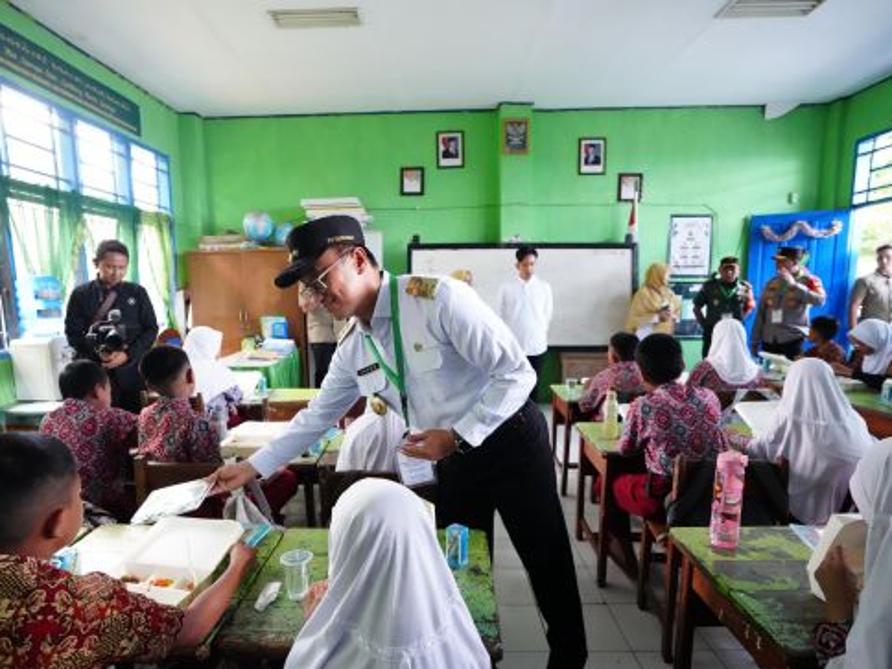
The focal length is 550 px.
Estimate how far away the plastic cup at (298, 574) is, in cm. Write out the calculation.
Opposite edges: (296, 548), (296, 600)
Real size ≈ 12.5 cm
Size in the image = 600 − 548 = 52 px
Distance from the camera = focal length × real size / size in the image = 550 × 12.5 / 52 = 132.2 cm
